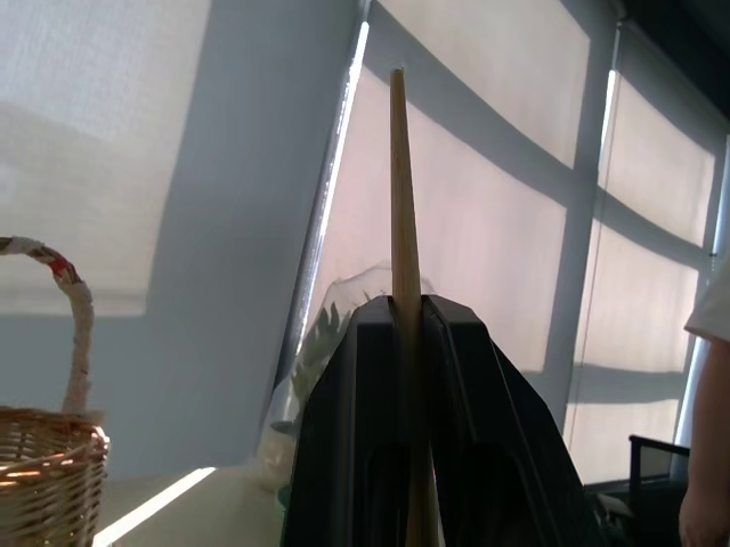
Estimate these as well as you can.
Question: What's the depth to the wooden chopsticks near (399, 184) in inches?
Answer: 4.3

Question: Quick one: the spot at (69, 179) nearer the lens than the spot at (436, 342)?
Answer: No

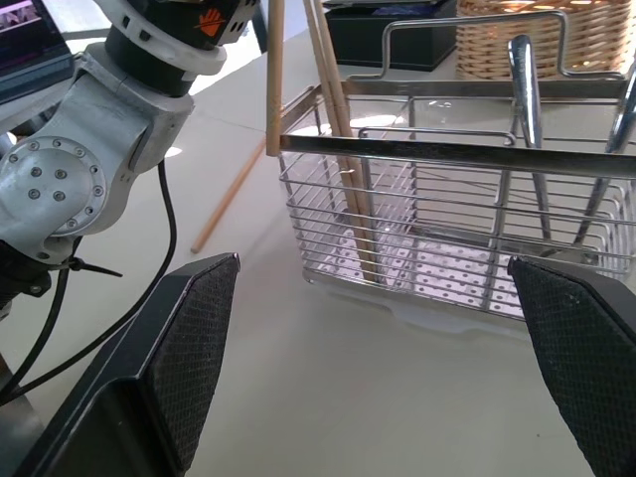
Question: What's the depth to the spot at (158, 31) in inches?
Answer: 7.3

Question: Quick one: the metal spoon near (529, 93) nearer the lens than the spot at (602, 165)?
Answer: No

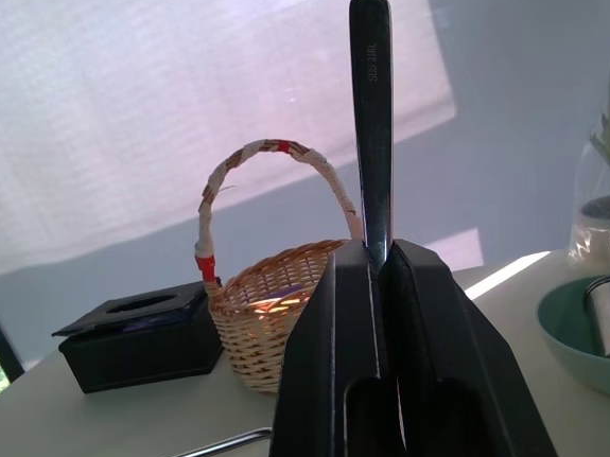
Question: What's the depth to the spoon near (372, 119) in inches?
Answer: 3.4

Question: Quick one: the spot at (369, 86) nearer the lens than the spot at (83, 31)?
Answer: Yes

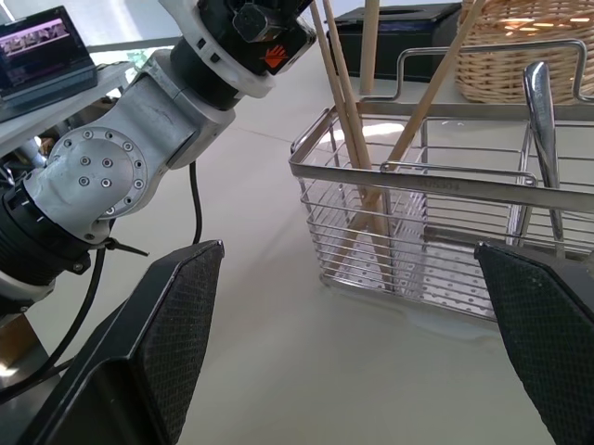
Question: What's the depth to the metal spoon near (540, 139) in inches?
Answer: 7.9

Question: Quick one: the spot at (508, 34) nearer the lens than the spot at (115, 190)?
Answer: No

